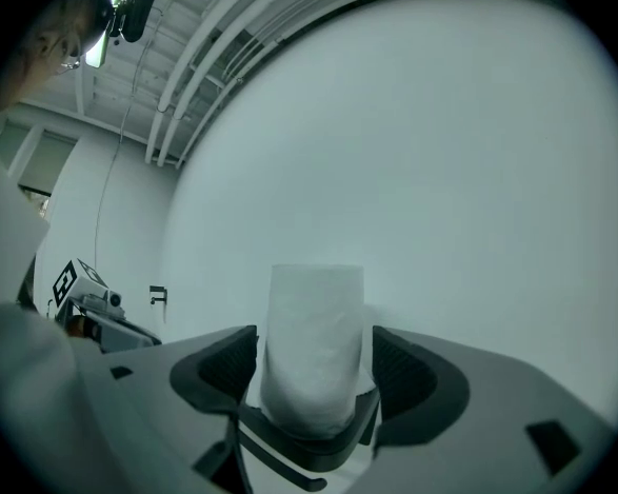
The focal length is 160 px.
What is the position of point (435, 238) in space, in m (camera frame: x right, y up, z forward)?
(0.105, 0.008, 0.111)

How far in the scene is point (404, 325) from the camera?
0.112 m

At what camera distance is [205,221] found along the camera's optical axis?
0.448 m

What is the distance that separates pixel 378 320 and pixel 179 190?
179.9 cm

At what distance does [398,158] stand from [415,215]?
2.63 inches

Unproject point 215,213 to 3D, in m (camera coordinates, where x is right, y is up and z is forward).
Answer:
(-0.261, 0.095, 0.404)

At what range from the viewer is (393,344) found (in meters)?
0.059

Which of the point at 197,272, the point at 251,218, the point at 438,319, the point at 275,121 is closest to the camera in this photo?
the point at 438,319

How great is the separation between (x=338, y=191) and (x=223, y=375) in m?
0.188

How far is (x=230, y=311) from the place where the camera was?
0.888 ft

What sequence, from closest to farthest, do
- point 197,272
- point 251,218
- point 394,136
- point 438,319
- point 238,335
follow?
point 238,335 < point 438,319 < point 394,136 < point 251,218 < point 197,272

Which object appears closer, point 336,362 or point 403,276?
point 336,362

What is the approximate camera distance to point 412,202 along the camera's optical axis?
0.127m

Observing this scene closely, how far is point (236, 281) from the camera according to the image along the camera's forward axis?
27.2cm

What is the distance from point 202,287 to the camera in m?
0.373

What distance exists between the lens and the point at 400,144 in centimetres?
14.2

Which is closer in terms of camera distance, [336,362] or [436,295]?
[336,362]

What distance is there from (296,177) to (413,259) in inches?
7.53

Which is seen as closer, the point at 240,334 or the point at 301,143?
the point at 240,334

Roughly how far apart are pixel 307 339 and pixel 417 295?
0.322 ft

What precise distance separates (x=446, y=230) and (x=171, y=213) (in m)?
1.951

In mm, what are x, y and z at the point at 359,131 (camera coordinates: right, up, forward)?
(65, 152, 177)

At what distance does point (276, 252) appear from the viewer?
0.725 feet
